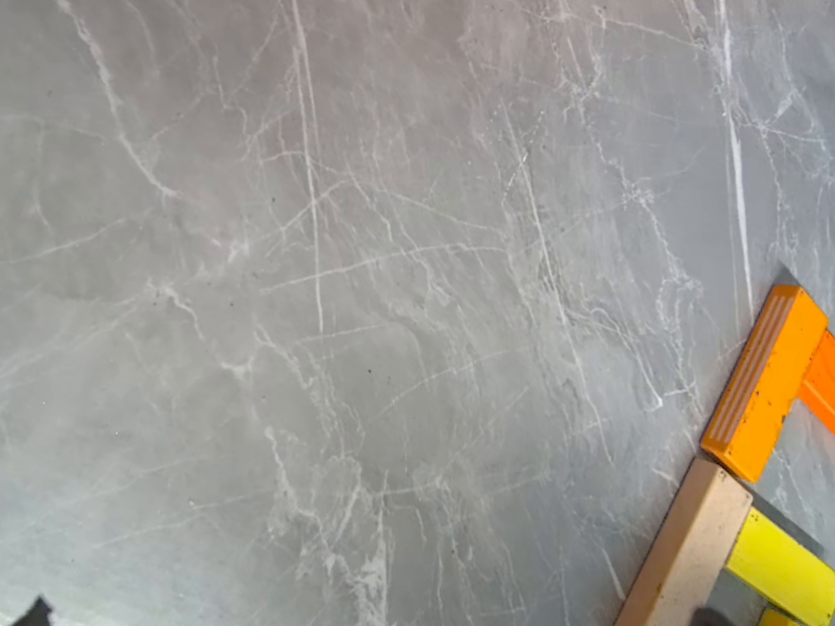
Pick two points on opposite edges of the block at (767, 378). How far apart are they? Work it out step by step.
Real span ≈ 8.9 cm
Edge pixels: (726, 467), (806, 294)
Apparent span = √((806 - 726)² + (467 - 294)²) = 191 px
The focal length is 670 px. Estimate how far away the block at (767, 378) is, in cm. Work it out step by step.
Distance from the camera = focal length × real span / apparent span = 670 × 8.9 / 191 = 31.2 cm
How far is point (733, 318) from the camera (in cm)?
32.2
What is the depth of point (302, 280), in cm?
23.0
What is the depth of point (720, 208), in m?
0.315
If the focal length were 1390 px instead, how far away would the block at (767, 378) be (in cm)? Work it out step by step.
Distance from the camera = focal length × real span / apparent span = 1390 × 8.9 / 191 = 64.8 cm
